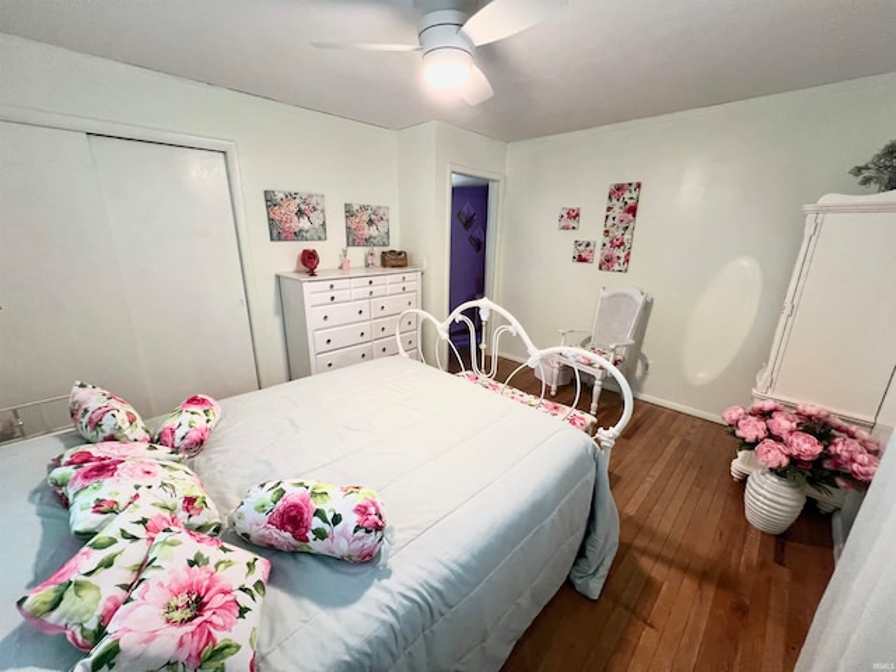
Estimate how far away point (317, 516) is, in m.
0.885
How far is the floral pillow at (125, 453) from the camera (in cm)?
107.2
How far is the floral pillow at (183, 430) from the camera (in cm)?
128.9
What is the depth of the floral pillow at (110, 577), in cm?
65.1
